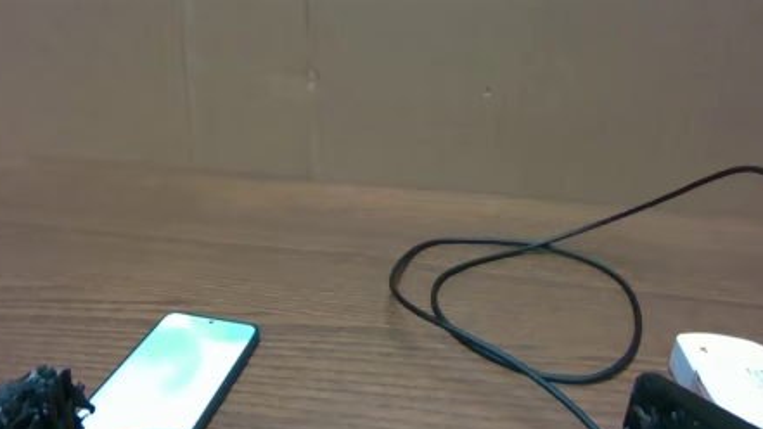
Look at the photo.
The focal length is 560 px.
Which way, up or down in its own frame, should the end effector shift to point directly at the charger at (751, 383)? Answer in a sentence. In the tool frame, the vertical direction toward the charger at (751, 383) is down.
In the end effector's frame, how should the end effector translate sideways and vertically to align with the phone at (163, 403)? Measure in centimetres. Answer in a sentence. To line the gripper up with the phone at (163, 403) in its own frame, it should move 11.8 centimetres to the left and 18.4 centimetres down.
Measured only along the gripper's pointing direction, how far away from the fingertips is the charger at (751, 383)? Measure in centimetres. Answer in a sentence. Depth-wise, along the approach, the charger at (751, 383) lies in front of the fingers by 15.6 centimetres.
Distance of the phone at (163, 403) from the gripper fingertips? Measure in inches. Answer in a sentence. The distance separating the phone at (163, 403) from the fingertips is 11.2 inches.
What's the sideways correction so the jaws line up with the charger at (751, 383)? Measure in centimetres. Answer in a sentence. The lateral shift required before the jaws line up with the charger at (751, 383) is 20.8 centimetres to the right.
